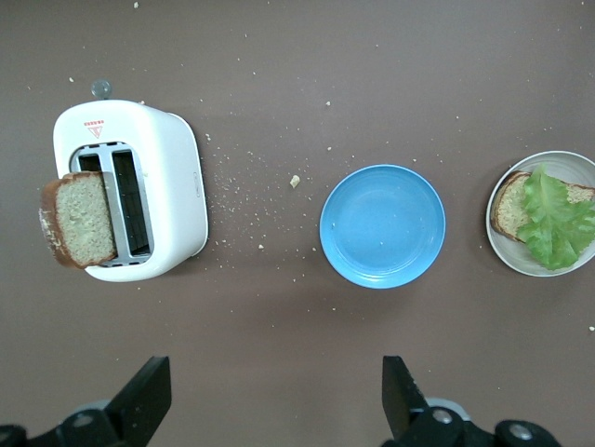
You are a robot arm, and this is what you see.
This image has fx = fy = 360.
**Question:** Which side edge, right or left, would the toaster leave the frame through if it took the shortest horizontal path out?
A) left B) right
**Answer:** A

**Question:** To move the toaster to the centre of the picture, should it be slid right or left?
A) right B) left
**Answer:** A

